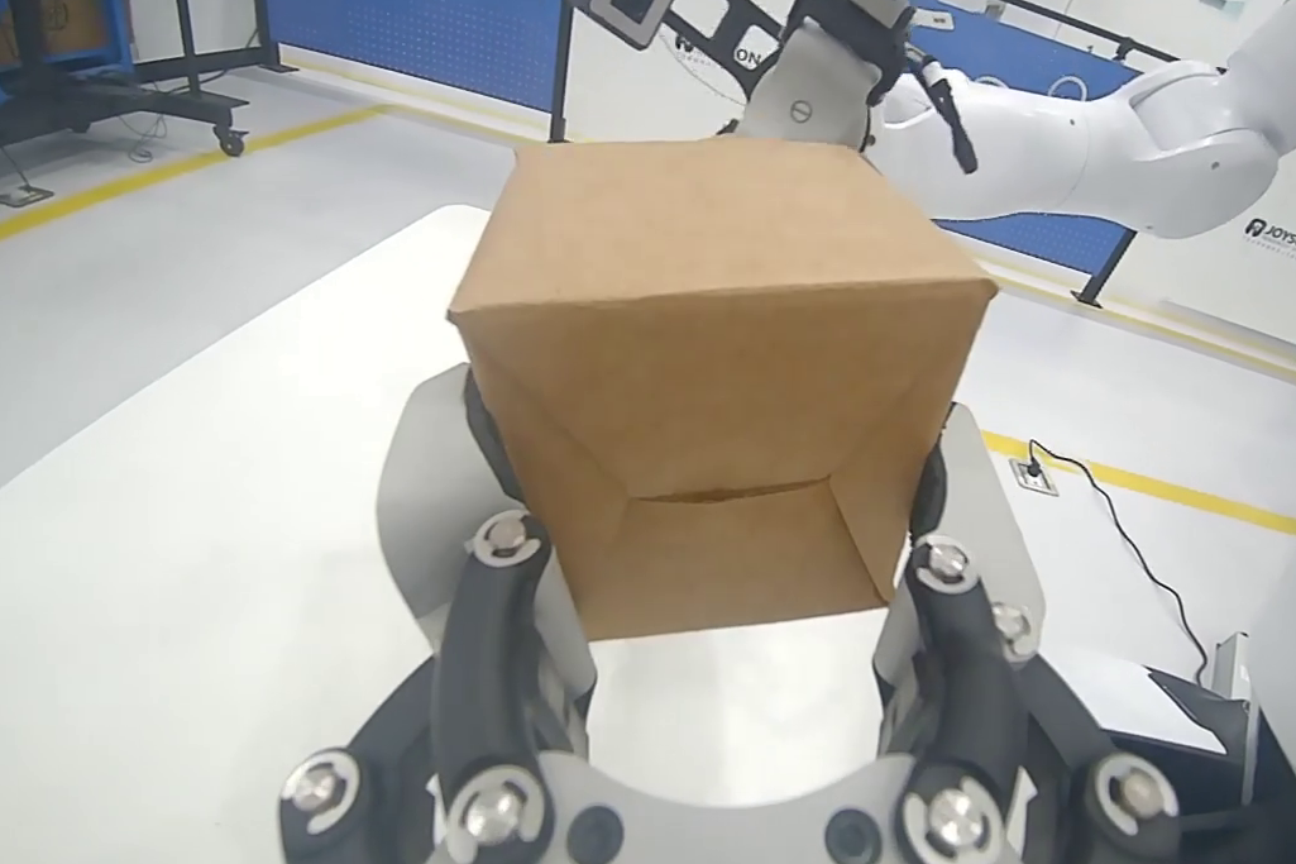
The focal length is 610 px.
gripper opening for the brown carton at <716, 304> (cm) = 8
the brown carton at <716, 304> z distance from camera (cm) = 9
